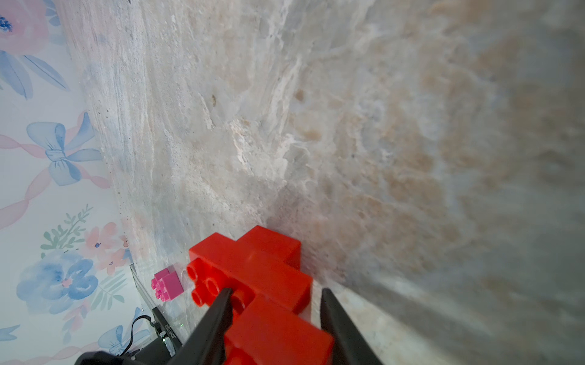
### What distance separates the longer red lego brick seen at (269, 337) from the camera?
0.064 meters

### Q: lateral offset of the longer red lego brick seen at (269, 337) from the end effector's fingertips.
0.004 meters to the left

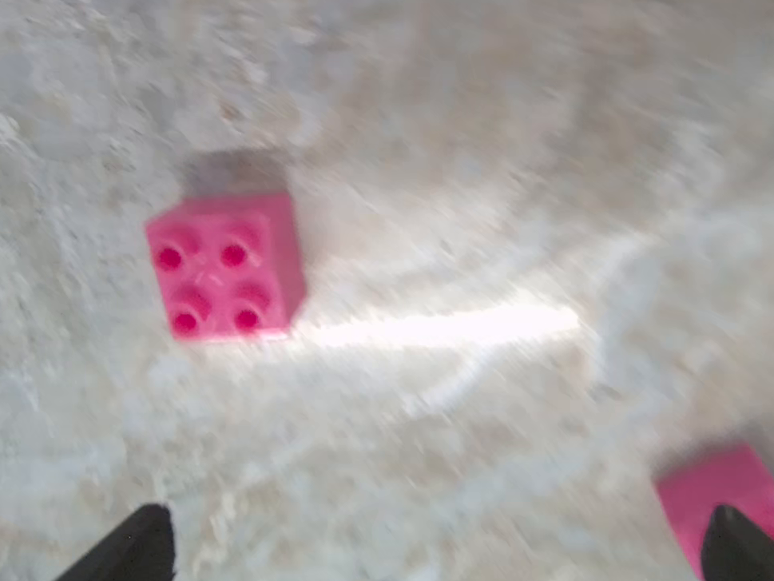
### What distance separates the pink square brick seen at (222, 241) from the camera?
0.127 meters

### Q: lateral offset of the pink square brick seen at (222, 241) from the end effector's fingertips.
0.054 meters to the left

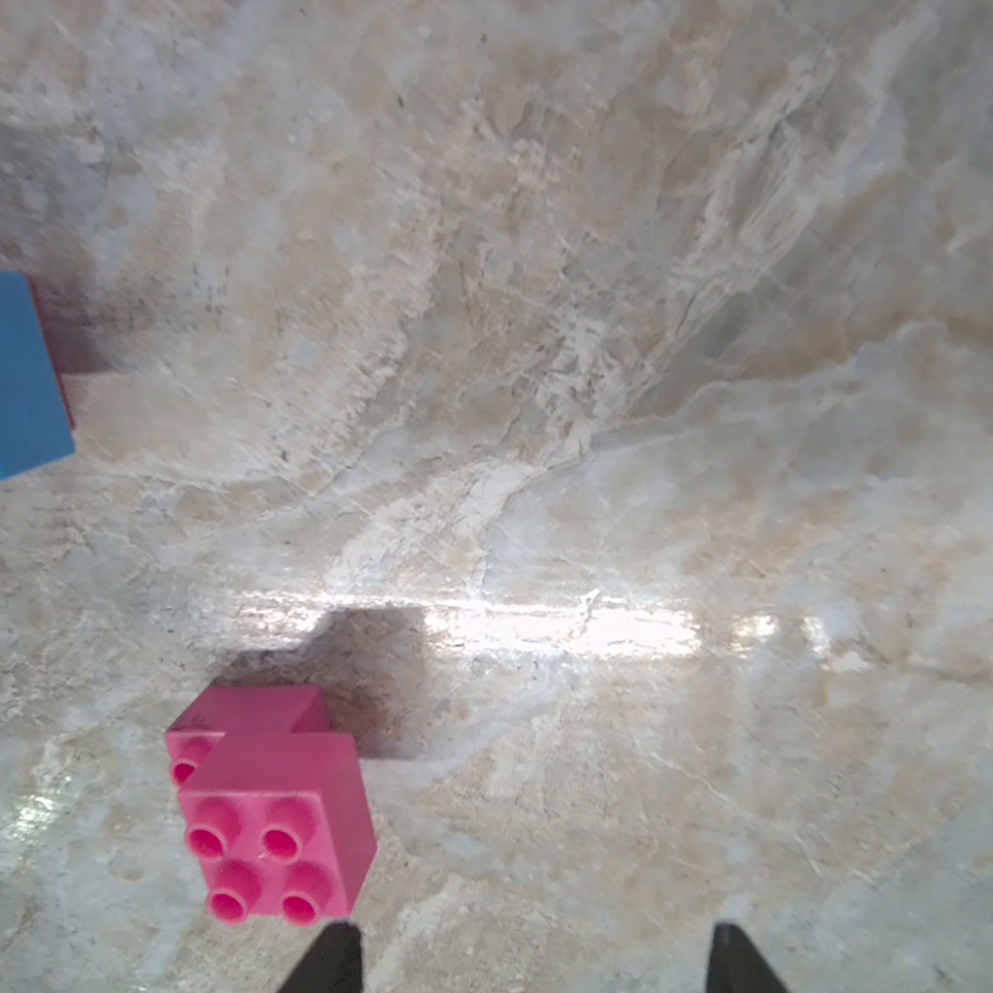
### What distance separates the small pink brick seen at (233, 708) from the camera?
0.169 meters

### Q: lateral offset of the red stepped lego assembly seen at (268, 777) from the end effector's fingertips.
0.058 meters to the left

